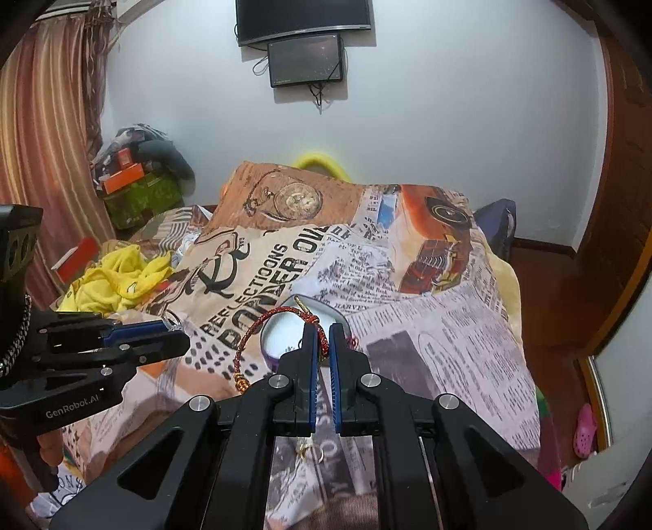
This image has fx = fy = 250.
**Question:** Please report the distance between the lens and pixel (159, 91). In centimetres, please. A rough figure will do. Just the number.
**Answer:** 114

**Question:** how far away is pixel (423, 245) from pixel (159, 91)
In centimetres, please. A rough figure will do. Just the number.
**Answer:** 187

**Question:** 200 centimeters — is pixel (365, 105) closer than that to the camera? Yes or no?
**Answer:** Yes

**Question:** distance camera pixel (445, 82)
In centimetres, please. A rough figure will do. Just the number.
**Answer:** 91

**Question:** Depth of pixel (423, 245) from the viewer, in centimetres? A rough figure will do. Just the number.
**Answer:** 51

